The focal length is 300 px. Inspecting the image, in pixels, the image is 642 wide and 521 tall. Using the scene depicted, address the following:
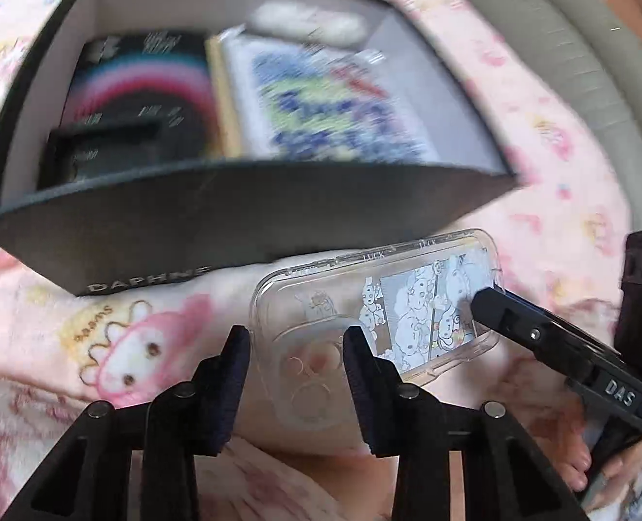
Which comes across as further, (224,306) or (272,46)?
(272,46)

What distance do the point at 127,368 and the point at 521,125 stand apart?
0.562 m

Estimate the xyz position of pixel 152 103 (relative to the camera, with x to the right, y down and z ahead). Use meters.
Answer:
(-0.103, -0.099, 0.147)

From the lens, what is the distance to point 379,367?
0.096m

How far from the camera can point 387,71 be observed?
0.758 ft

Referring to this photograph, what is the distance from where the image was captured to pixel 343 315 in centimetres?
15.8

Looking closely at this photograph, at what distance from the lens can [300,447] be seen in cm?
15.2

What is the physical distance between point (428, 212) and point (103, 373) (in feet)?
0.642

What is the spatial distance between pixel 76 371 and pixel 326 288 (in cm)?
14.5

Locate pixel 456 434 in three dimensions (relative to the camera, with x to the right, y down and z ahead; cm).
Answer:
(4.0, 4.9, 6.8)

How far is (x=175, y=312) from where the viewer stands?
0.146 meters

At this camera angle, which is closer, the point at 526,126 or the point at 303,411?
the point at 303,411

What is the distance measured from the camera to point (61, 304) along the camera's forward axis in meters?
0.117

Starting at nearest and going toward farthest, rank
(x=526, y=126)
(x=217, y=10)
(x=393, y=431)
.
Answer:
(x=393, y=431) < (x=217, y=10) < (x=526, y=126)

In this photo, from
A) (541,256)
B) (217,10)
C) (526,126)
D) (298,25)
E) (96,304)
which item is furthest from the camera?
(526,126)

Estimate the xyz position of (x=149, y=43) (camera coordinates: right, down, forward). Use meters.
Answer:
(-0.127, -0.169, 0.156)

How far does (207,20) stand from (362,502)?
417 millimetres

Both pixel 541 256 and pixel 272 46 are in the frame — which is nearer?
pixel 272 46

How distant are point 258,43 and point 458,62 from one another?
383mm

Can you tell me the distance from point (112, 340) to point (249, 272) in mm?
88

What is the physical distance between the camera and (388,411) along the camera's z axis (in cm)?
7.6

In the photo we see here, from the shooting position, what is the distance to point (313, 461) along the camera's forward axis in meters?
0.156

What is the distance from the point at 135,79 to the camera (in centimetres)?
14.4
